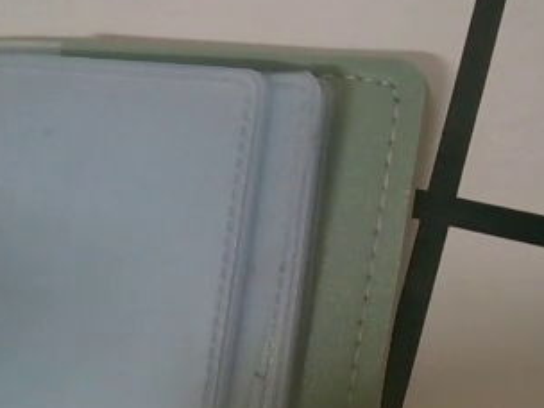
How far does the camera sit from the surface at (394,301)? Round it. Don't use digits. nine centimetres
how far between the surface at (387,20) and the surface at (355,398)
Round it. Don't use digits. five centimetres
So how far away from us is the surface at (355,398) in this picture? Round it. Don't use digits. nine centimetres
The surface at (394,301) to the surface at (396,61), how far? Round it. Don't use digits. three centimetres
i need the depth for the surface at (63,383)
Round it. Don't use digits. ten centimetres
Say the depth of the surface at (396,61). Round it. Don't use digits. ten centimetres
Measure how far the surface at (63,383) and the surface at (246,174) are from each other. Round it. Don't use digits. four centimetres
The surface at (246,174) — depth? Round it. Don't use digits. nine centimetres
